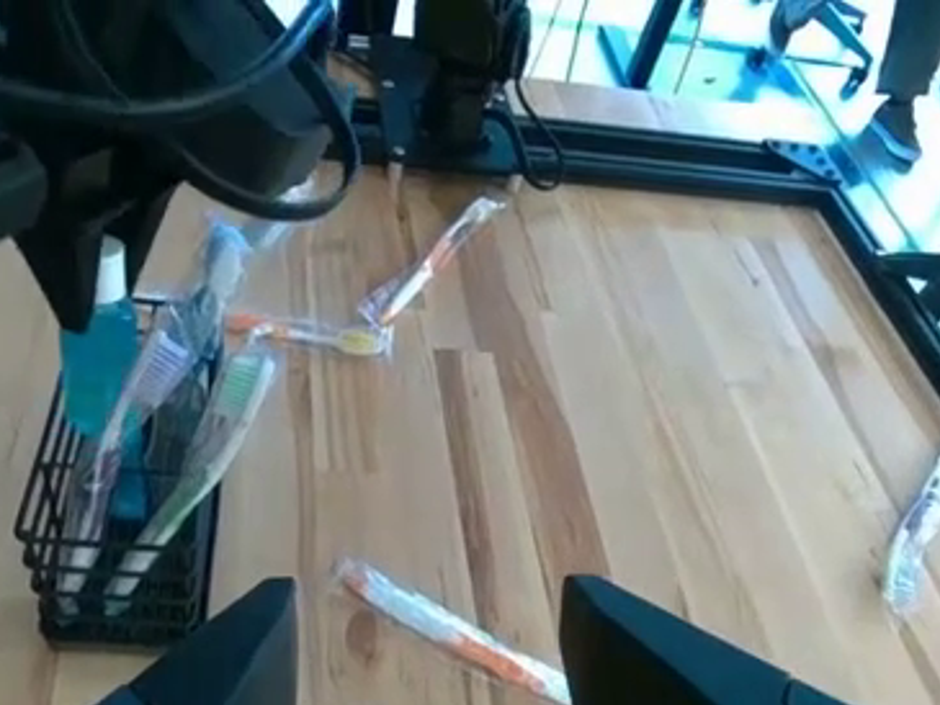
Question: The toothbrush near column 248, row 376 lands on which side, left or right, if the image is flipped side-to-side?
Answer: Right.

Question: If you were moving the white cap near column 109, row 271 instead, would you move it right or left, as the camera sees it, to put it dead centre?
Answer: Right.

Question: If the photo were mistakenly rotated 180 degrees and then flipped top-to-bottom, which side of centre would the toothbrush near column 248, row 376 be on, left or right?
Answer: Right.

